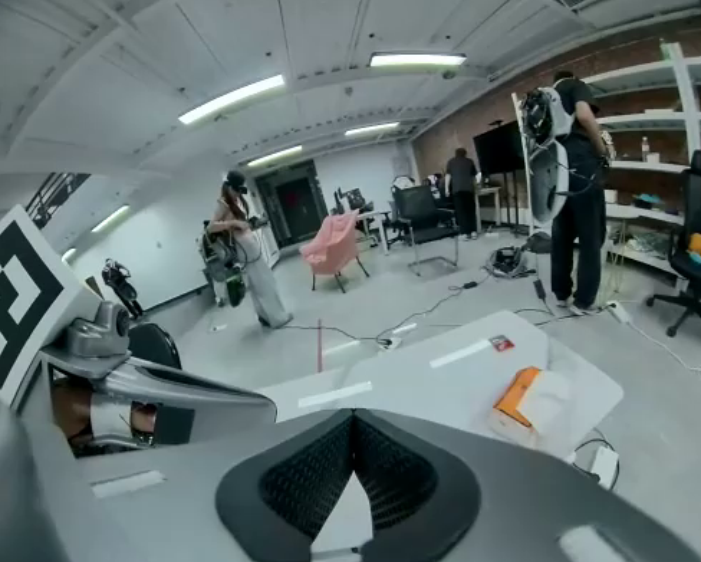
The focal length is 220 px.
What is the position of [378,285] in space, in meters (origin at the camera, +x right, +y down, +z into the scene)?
(0.314, 0.047, 2.421)

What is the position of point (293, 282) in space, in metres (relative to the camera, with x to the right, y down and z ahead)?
(-0.924, 0.018, 3.482)

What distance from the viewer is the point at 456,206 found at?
3314 mm

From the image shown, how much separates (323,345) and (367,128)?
4777mm

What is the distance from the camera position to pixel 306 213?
18.355ft

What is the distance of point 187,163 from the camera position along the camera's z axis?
3.465 meters

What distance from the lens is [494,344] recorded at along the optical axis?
0.567 metres

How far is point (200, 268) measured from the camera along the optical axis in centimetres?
397.7

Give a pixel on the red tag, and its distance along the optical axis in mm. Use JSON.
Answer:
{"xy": [502, 345], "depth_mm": 552}

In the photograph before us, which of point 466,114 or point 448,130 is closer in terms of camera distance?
point 466,114

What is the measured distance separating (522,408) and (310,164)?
6158 millimetres

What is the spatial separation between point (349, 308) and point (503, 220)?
340.9cm

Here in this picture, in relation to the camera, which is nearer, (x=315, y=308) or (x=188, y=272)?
(x=315, y=308)

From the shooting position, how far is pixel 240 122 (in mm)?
3082

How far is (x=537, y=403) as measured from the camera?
0.290m

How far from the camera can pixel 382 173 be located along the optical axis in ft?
18.113

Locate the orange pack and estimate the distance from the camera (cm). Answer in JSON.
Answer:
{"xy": [516, 394], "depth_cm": 32.9}

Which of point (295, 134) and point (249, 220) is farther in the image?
point (295, 134)

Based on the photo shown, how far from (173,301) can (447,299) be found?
17.222 feet
